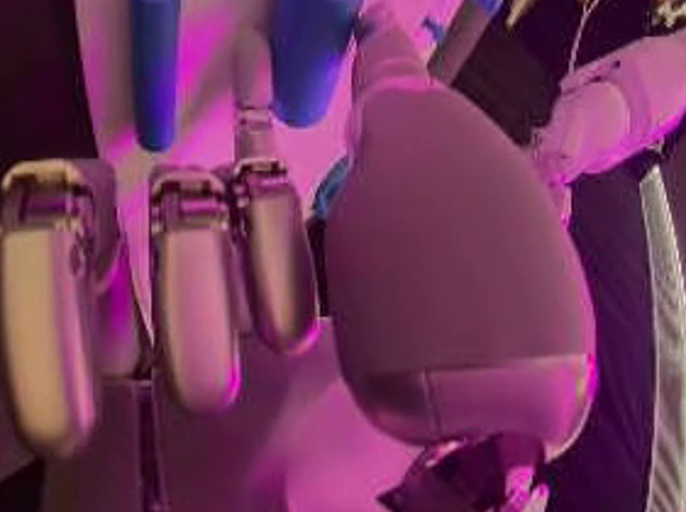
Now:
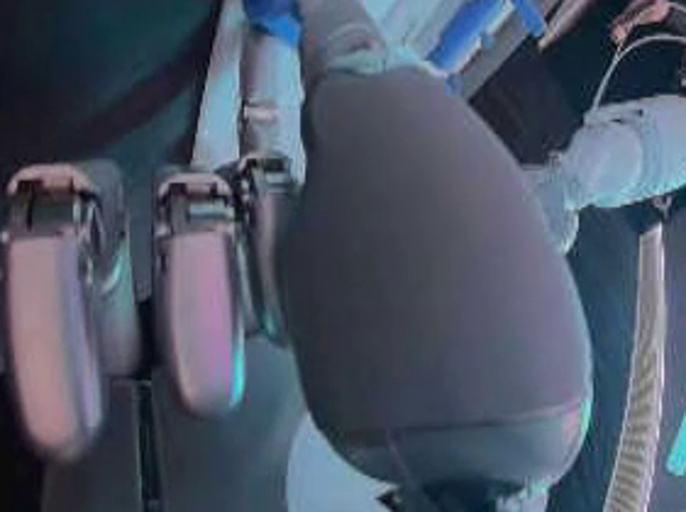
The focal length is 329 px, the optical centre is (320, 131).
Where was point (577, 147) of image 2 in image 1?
[559, 118]
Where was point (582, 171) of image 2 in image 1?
[567, 142]
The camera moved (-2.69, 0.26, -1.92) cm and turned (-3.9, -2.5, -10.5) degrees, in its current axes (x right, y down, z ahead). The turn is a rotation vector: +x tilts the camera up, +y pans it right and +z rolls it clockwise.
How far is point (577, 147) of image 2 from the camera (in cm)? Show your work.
In image 1: (559, 118)
Lens distortion: too large to triangulate
Estimated depth ≈ 36.2 cm
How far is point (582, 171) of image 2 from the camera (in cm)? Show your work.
In image 1: (567, 142)
Lens distortion: too large to triangulate
Estimated depth ≈ 34.0 cm
